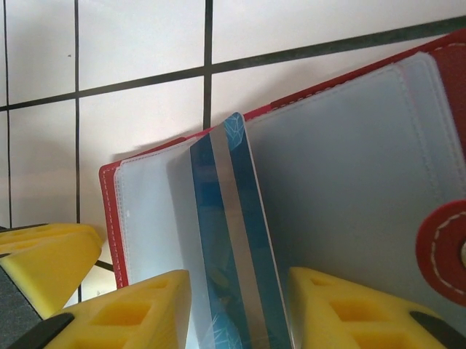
> How much up or down, in tool terms, separates the jaws' aim from the open red card holder seen at x=349, y=182?
up 3.4 cm
> If the gripper were to line up with the open red card holder seen at x=349, y=182, would it shift left or right?
right
> Approach-axis distance from fingertips to the open red card holder seen at x=349, y=182, please.
0.5 cm
